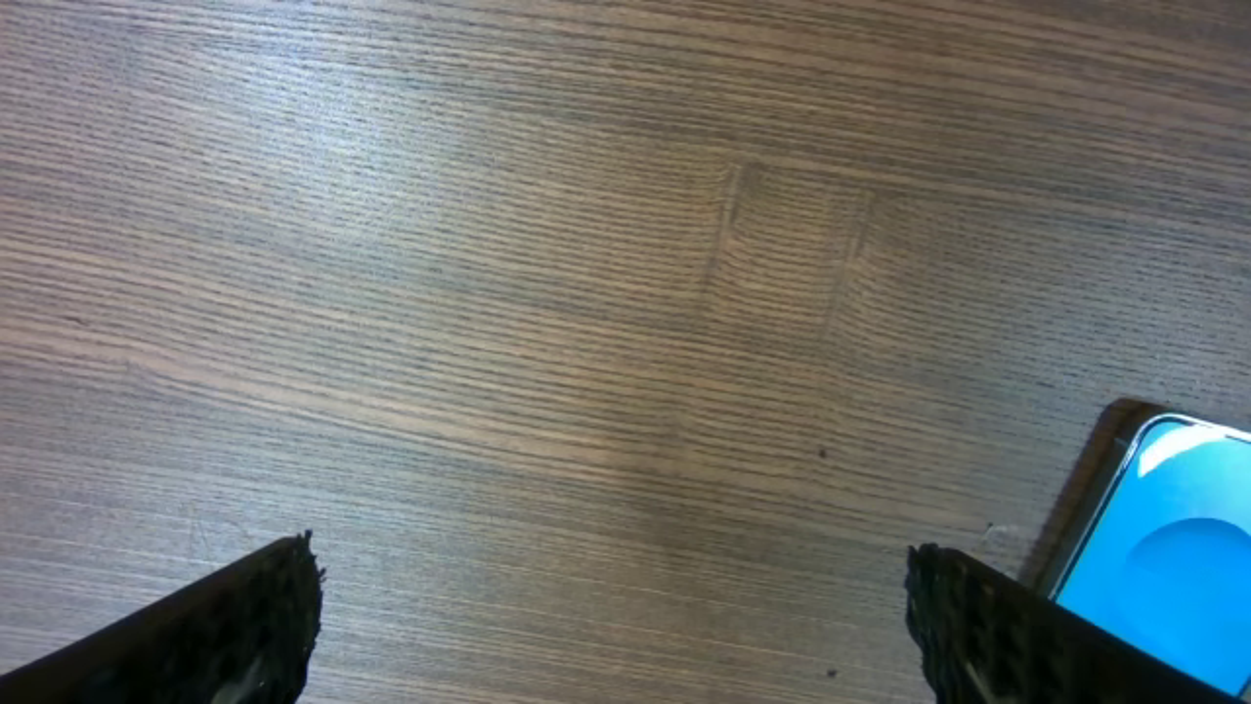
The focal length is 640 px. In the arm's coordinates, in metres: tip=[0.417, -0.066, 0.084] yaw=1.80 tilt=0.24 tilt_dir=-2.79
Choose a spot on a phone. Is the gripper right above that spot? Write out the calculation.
Phone: at (1154, 575)
Going straight down, the gripper lands at: (633, 397)
Gap right in the image ≈ 0.159 m
Gap up in the image ≈ -0.053 m
Image right, in the arm's axes = (cos(yaw), sin(yaw)) = (cos(1.80), sin(1.80)) = (-0.227, 0.974)
Image up, in the arm's axes = (-sin(yaw), cos(yaw)) = (-0.974, -0.227)
Move = gap right × image right + gap up × image up = 0.159 × (-0.227, 0.974) + (-0.053) × (-0.974, -0.227) = (0.016, 0.167) m
New position = tip + move = (0.417, -0.066) + (0.016, 0.167) = (0.433, 0.101) m
Distance to move = √(0.016² + 0.167²) = 0.168 m
Lined up (within 0.02 m)? 0.168 ≥ 0.02, so no
